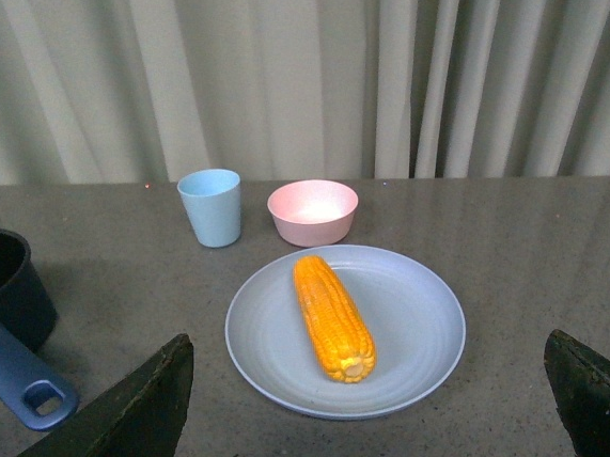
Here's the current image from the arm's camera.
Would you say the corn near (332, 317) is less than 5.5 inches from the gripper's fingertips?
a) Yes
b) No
b
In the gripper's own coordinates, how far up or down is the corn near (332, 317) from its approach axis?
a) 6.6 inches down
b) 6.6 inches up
a
